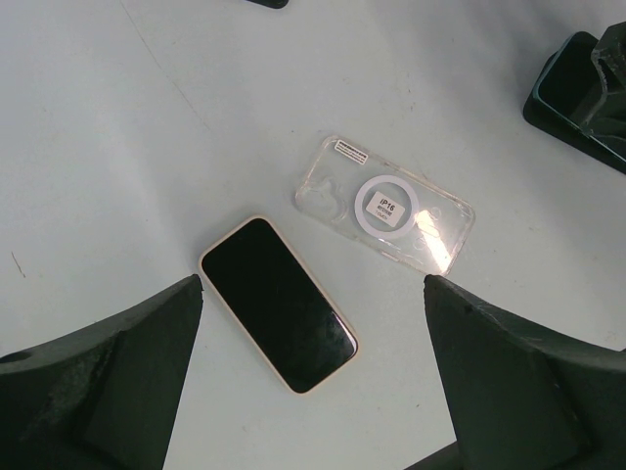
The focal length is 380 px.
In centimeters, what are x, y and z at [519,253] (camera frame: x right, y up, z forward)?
(18.5, -1.4, 34.5)

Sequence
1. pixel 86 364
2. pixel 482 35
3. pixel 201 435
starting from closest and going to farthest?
pixel 86 364
pixel 201 435
pixel 482 35

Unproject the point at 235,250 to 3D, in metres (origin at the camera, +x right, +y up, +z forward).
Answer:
(-0.069, -0.010, 0.325)

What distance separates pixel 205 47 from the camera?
0.344 metres

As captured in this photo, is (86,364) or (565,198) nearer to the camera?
(86,364)

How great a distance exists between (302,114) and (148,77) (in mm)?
143

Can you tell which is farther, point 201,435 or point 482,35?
point 482,35

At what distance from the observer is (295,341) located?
1.063ft

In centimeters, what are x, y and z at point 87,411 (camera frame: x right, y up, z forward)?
(-4.5, -3.4, 7.5)

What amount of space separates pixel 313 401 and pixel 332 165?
0.209 meters

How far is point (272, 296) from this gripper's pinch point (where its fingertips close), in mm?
182

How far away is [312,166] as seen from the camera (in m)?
0.342

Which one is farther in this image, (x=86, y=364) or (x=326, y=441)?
(x=326, y=441)

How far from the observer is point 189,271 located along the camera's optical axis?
1.098 feet

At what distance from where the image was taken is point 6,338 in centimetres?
32.7

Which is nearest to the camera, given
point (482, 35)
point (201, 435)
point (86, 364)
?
point (86, 364)

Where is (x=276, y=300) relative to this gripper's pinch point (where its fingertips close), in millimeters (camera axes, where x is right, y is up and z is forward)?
(-32, -35, 176)

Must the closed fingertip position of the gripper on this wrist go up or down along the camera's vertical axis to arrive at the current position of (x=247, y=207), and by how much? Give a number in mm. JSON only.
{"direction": "up", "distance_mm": 45}

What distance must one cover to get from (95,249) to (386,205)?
0.848 ft

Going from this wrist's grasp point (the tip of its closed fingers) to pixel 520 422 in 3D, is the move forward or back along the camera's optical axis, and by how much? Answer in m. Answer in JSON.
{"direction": "back", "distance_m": 0.070}

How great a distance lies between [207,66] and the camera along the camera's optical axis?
0.344 metres

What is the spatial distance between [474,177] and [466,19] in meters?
0.149

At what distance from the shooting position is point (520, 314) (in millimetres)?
343

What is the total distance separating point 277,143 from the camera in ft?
1.123

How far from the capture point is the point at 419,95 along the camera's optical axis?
348 millimetres

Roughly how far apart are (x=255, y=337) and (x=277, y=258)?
0.225ft
